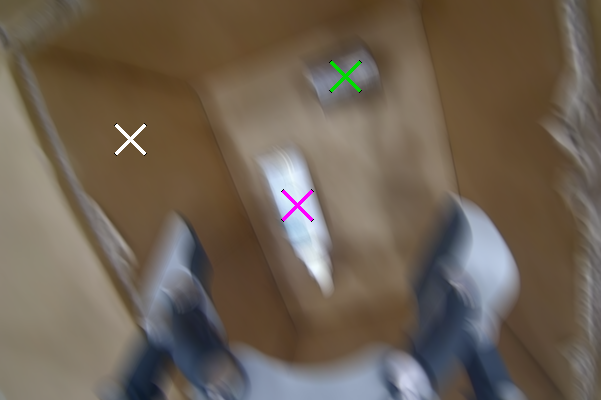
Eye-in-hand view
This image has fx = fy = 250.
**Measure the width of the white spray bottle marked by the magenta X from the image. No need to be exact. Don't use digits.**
four centimetres

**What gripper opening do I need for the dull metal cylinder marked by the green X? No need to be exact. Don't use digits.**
four centimetres

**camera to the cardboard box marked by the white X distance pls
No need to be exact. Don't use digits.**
sixteen centimetres

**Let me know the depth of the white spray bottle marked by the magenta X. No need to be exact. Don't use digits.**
twenty-three centimetres

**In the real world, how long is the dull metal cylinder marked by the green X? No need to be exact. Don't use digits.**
five centimetres

